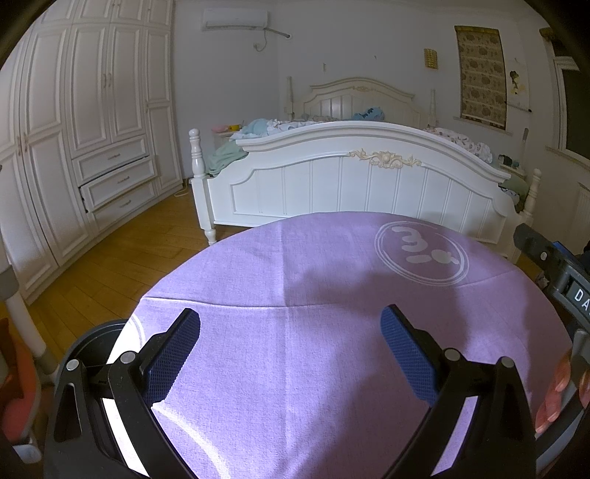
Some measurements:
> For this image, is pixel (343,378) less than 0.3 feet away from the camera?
No
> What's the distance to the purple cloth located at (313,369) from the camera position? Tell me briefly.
Around 0.5 feet.
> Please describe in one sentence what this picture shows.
The picture shows a bedroom with a white bed, tall white wardrobes and a wooden floor, seen past black gripper jaws and a surface covered with a purple cloth.
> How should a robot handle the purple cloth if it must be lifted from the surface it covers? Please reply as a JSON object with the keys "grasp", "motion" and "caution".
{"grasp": "Pinch a free edge or a raised fold of the cloth between the jaws.", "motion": "Lift slowly and steadily, allowing the fabric to hang freely.", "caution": "Confirm that nothing is resting on the cloth, and avoid the person's hand at the right."}
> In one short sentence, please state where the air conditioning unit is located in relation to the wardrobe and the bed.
The air conditioning unit is mounted high on the wall, to the right of the wardrobe and above the level of the bed.
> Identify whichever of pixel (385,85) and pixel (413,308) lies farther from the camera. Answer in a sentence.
Pixel (385,85) is further away.
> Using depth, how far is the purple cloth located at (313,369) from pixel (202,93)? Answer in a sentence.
That's roughly 9.8 feet.
